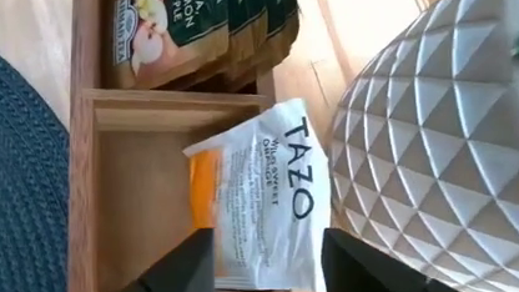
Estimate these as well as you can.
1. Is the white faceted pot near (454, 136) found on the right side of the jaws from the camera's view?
Yes
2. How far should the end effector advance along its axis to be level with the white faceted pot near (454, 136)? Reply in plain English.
0.6 in from the fingertips.
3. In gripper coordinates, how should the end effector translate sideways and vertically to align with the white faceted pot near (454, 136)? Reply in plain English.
You'd move 2.0 in right and 1.0 in up.
